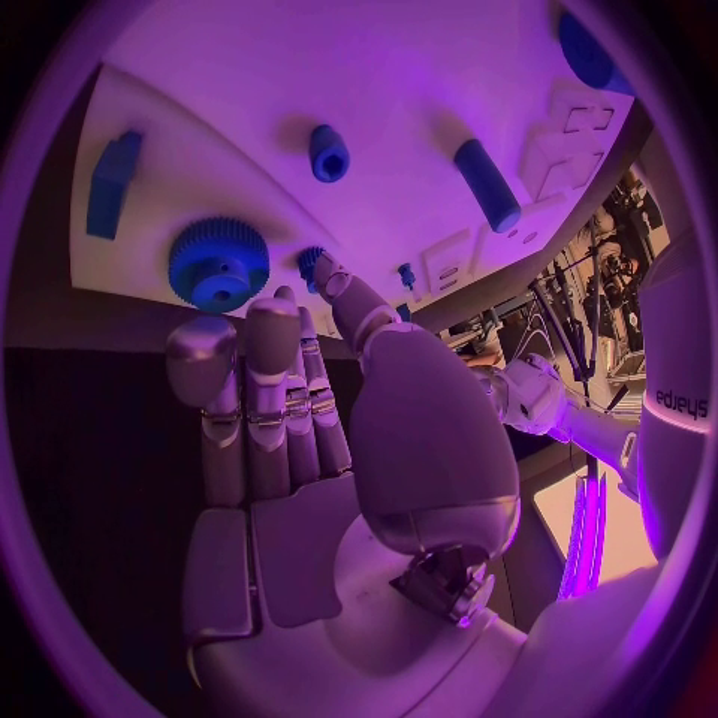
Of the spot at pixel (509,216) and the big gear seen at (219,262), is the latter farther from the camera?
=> yes
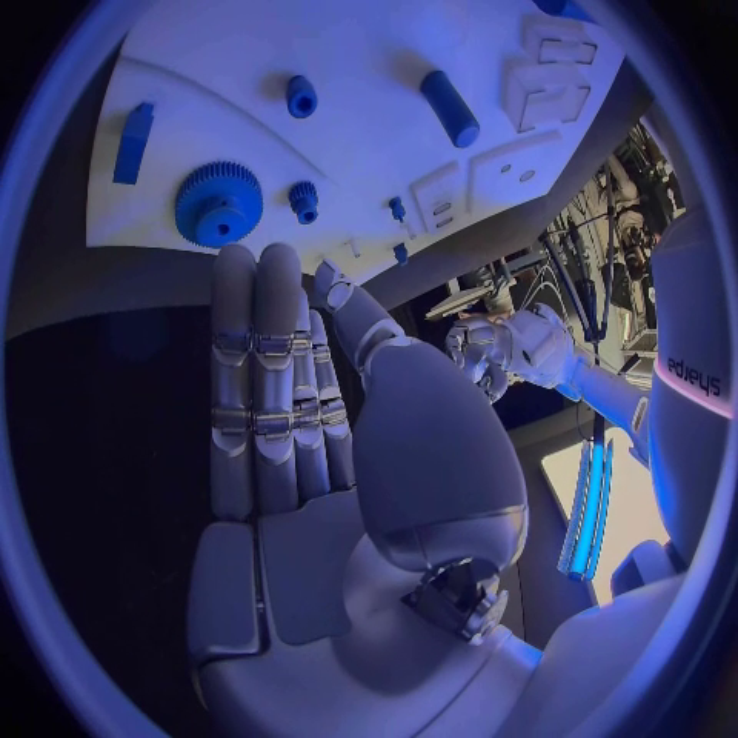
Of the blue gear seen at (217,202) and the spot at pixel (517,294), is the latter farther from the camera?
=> yes
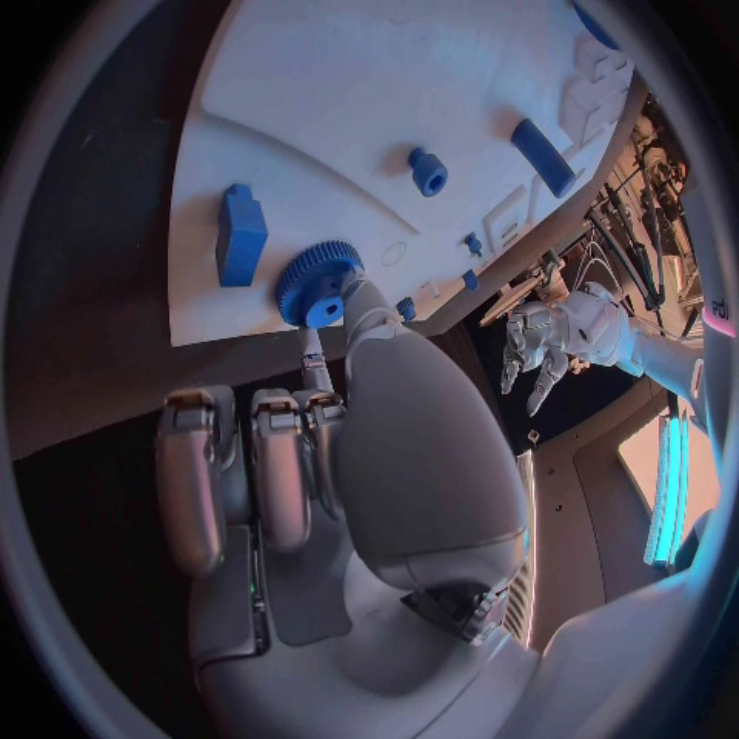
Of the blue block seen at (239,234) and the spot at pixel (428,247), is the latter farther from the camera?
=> yes
